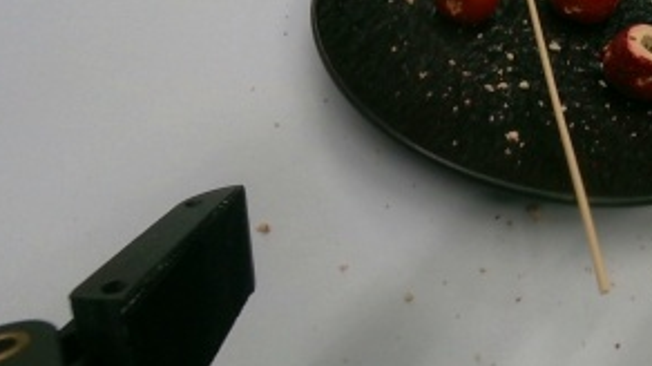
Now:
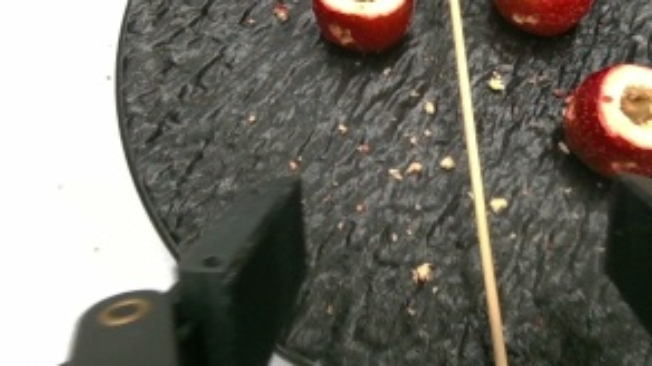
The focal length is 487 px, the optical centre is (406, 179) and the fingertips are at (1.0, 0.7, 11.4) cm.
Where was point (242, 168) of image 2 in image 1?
[388, 73]
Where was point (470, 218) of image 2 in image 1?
[542, 113]
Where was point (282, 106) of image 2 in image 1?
[411, 46]
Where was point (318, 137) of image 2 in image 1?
[436, 64]
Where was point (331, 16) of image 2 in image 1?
out of view
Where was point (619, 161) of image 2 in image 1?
[642, 77]
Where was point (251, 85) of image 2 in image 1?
[391, 32]
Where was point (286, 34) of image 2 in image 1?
[412, 11]
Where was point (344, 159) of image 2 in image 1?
[455, 78]
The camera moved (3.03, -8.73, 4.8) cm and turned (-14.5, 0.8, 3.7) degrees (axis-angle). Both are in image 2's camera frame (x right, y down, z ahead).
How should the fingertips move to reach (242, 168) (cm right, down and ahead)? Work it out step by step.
Same point in image 1: (388, 73)
Lens distortion: small
Without the rotation = (388, 73) rotated by (14.5, -0.8, -3.7) degrees = (367, -65)
Parallax in y = -65 - 168 = -233 px
Pixels from centre = -65 - 179 = -244 px
Depth = (focal length * move down - pixels from centre * move ahead) / parallax = (487 * (-8.73) - (-244) * 4.8) / (-233) = (-4251.51 - (-1171.2)) / (-233) = -3080.31 / (-233) = 13.2 cm
Right of the camera = (x - centre x) * depth / focal length = (242 - 406) * 13.2 / 487 = -4.4 cm
Down from the camera = (y - centre y) * depth / focal length = (168 - 179) * 13.2 / 487 = -0.3 cm
Offset = (right, down, depth) - fingertips = (-4.4, -0.3, 13.2) - (1.0, 0.7, 11.4) = (-5.4, -1.0, 1.8) cm
Would the fingertips close on that exact spot? no
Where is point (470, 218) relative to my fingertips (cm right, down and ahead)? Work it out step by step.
Same point in image 1: (542, 113)
Lens distortion: small
Without the rotation = (542, 113) rotated by (14.5, -0.8, -3.7) degrees = (535, -29)
Parallax in y = -29 - 218 = -247 px
Pixels from centre = -29 - 179 = -208 px
Depth = (focal length * move down - pixels from centre * move ahead) / parallax = (487 * (-8.73) - (-208) * 4.8) / (-247) = (-4251.51 - (-998.4)) / (-247) = -3253.11 / (-247) = 13.2 cm
Right of the camera = (x - centre x) * depth / focal length = (470 - 406) * 13.2 / 487 = 1.7 cm
Down from the camera = (y - centre y) * depth / focal length = (218 - 179) * 13.2 / 487 = 1.1 cm
Offset = (right, down, depth) - fingertips = (1.7, 1.1, 13.2) - (1.0, 0.7, 11.4) = (0.7, 0.4, 1.8) cm
Would the fingertips close on that exact spot? no
